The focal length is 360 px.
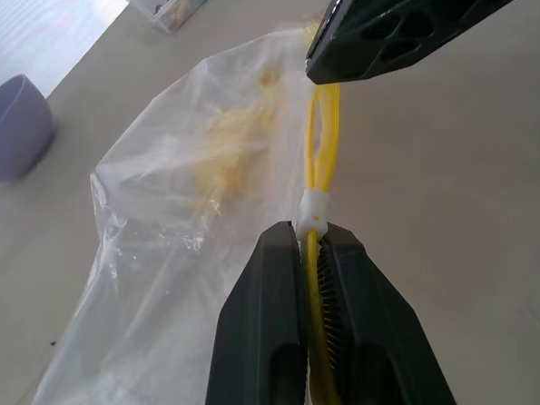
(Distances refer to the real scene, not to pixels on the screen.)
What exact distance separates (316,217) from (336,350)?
0.105 ft

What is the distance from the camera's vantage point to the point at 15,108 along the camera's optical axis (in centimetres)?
38.0

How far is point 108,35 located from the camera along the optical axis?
522mm

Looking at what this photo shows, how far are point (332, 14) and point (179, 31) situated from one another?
34.0 centimetres

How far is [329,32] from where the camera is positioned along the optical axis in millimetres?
91

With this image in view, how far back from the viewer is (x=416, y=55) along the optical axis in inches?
3.38

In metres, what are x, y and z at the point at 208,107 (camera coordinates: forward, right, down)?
(0.208, -0.036, -0.055)

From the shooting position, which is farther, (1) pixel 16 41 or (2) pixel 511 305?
(1) pixel 16 41

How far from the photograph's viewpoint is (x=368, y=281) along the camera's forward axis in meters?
0.07

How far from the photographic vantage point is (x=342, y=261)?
7.1cm

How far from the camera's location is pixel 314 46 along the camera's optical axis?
104 mm

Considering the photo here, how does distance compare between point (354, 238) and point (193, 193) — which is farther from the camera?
point (193, 193)

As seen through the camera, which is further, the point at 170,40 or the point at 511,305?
the point at 170,40

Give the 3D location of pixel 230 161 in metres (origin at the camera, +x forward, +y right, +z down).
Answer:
(0.189, -0.021, -0.022)

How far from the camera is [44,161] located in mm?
401

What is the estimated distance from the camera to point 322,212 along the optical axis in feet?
0.29

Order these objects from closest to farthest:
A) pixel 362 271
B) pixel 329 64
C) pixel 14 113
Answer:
pixel 362 271 < pixel 329 64 < pixel 14 113

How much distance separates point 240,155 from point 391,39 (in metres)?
0.11

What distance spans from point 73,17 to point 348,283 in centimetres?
83.7

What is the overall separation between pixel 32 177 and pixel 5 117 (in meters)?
0.07

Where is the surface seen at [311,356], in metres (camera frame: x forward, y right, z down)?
(0.070, 0.008, 0.030)

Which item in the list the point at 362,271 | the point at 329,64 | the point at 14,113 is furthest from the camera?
the point at 14,113
